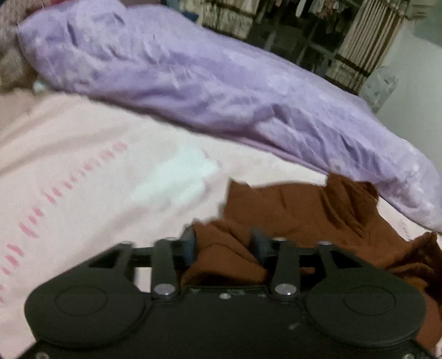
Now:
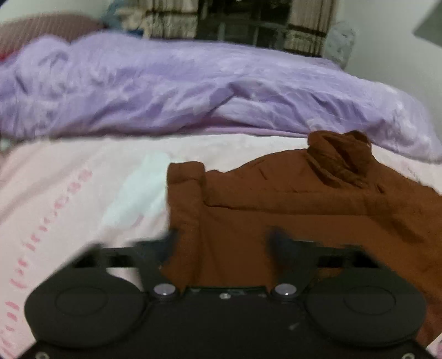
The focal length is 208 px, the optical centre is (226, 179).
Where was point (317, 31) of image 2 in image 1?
[361, 69]
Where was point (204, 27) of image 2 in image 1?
[255, 29]
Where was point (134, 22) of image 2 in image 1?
[192, 5]
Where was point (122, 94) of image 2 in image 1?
[173, 81]
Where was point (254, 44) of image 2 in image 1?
[298, 61]
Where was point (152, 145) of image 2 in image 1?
[190, 138]
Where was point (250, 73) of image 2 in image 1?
[293, 97]
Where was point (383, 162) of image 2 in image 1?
[384, 216]
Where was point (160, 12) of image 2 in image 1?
[218, 3]
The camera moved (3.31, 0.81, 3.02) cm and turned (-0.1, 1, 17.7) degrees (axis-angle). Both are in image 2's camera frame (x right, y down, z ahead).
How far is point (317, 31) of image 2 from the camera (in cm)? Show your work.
Match in image 1: (361, 69)
Lens distortion: too large to triangulate
Depth by eye ≈ 175.9 cm
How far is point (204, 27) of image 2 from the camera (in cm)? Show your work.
Match in image 1: (255, 29)
Lens distortion: too large to triangulate
Depth by eye ≈ 247.6 cm
